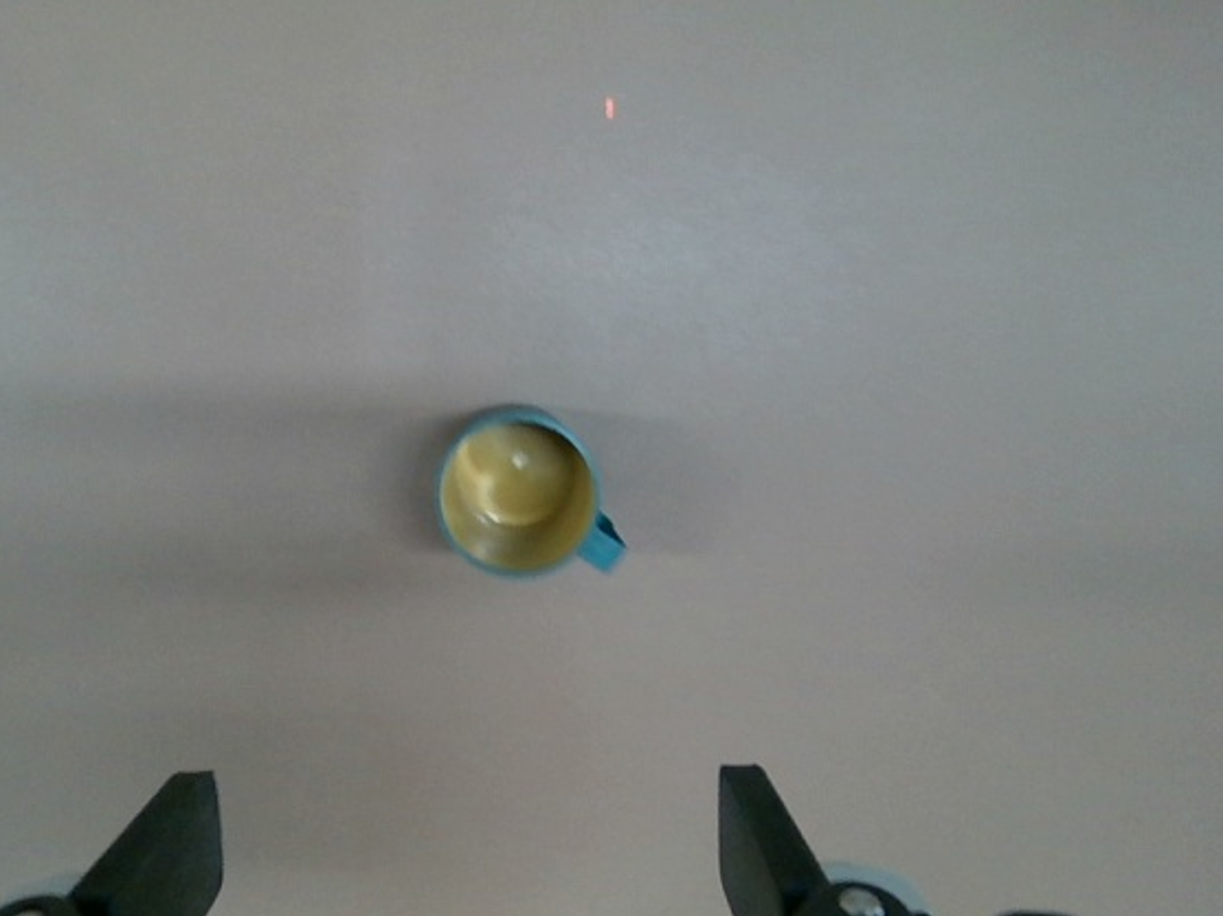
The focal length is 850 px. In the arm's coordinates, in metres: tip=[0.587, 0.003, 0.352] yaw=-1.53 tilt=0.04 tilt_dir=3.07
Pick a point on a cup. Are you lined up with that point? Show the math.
Cup: at (517, 479)
Going straight down, the gripper lands at: (504, 482)
Error right in the image ≈ 0.007 m
Error up in the image ≈ 0.002 m
Image right, in the arm's axes = (cos(yaw), sin(yaw)) = (cos(-1.53), sin(-1.53)) = (0.041, -0.999)
Image up, in the arm's axes = (-sin(yaw), cos(yaw)) = (0.999, 0.041)
Move = error right × image right + error up × image up = 0.007 × (0.041, -0.999) + 0.002 × (0.999, 0.041) = (0.002, -0.007) m
Goal = tip + move = (0.587, 0.003) + (0.002, -0.007) = (0.589, -0.004) m
Distance to move = √(0.002² + (-0.007)²) = 0.007 m
Lined up (within 0.02 m)? 0.007 < 0.02, so yes
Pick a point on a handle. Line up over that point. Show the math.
Handle: at (600, 548)
Going straight down, the gripper lands at: (504, 482)
Error right in the image ≈ 0.056 m
Error up in the image ≈ -0.036 m
Image right, in the arm's axes = (cos(yaw), sin(yaw)) = (cos(-1.53), sin(-1.53)) = (0.041, -0.999)
Image up, in the arm's axes = (-sin(yaw), cos(yaw)) = (0.999, 0.041)
Move = error right × image right + error up × image up = 0.056 × (0.041, -0.999) + (-0.036) × (0.999, 0.041) = (-0.034, -0.057) m
Goal = tip + move = (0.587, 0.003) + (-0.034, -0.057) = (0.553, -0.054) m
Distance to move = √((-0.034)² + (-0.057)²) = 0.066 m
Lined up before moving (within 0.02 m)? 0.066 ≥ 0.02, so no
